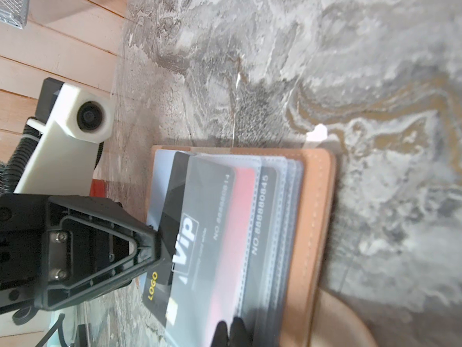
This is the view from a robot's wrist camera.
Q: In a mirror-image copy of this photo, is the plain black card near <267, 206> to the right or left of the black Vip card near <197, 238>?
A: left
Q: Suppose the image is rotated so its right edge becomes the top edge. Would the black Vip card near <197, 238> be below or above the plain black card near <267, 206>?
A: below
